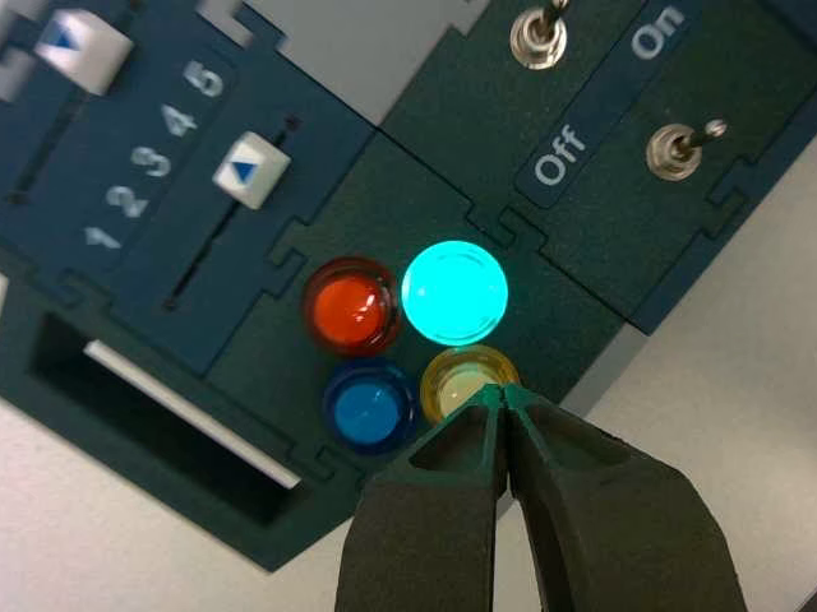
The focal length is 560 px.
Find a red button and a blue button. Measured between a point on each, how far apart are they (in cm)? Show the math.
Red button: at (351, 310), depth ≈ 17.0 cm
Blue button: at (370, 406), depth ≈ 17.7 cm
Gap in the image plane ≈ 3.1 cm
Depth gap = 17.7 - 17.0 = 0.7 cm
Straight-line distance = √(gap in the image plane² + depth gap²) = √(3.1² + 0.7²) = 3.2 cm
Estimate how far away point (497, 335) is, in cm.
18.1
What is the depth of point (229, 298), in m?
0.178
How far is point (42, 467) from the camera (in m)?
0.260
